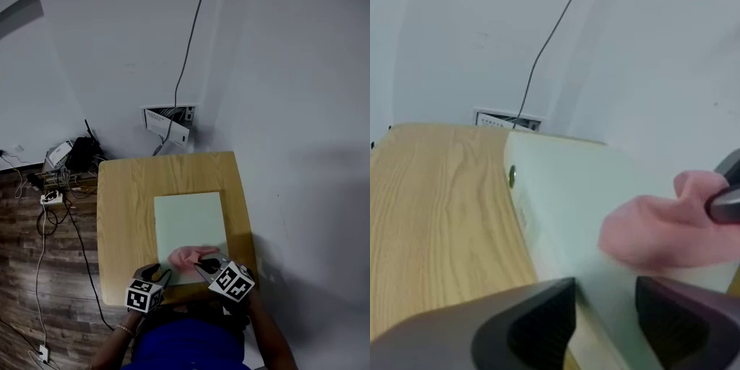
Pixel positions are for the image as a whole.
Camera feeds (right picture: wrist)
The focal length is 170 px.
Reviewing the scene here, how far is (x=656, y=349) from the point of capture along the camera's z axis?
60 mm

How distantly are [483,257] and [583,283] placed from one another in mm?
112

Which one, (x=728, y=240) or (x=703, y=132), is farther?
(x=703, y=132)

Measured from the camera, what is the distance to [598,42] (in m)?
0.632

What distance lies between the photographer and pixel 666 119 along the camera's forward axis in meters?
0.386

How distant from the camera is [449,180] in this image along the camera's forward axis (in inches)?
9.88

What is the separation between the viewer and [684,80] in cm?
32.7

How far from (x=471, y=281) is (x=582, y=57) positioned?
84.4 cm

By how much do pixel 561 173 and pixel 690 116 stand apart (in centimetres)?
37.7

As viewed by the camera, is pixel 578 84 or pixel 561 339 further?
pixel 578 84

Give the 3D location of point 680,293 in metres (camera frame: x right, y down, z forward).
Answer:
(0.050, 0.047, 0.054)

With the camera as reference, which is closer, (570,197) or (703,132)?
(570,197)

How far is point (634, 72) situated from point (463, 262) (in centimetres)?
63.9

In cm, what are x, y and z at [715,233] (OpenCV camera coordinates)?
(13.4, 4.2, 10.7)

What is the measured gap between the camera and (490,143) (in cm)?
37.7

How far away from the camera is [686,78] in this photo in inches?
12.76

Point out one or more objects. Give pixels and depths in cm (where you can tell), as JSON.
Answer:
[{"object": "cloth", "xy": [651, 236]}, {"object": "board", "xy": [575, 196], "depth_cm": 15.2}]

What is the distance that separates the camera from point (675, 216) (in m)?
0.113
